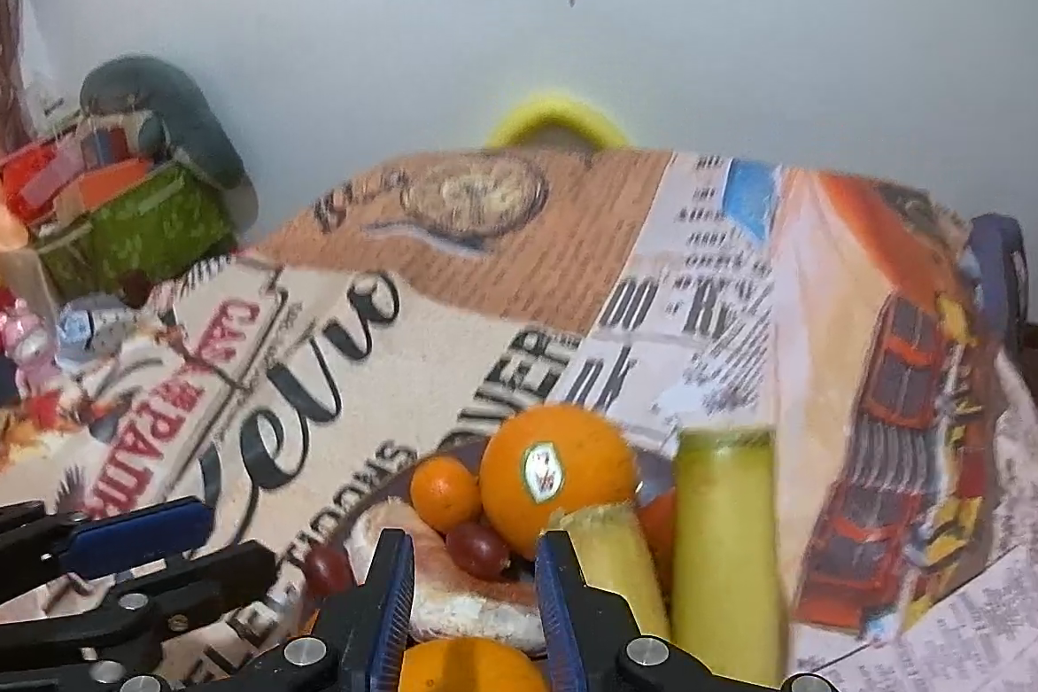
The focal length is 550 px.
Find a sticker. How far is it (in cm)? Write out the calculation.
Location: (541, 470)
Edges: (533, 444), (551, 498)
Size in pixels = √((551 - 533)² + (498 - 444)²) = 57 px
Actual size ≈ 2.2 cm
Distance from the camera = focal length · actual size / size in pixels = 550 · 2.2 / 57 = 21.2 cm
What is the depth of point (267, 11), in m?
1.035
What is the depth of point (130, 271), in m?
1.183
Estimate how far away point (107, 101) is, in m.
1.115
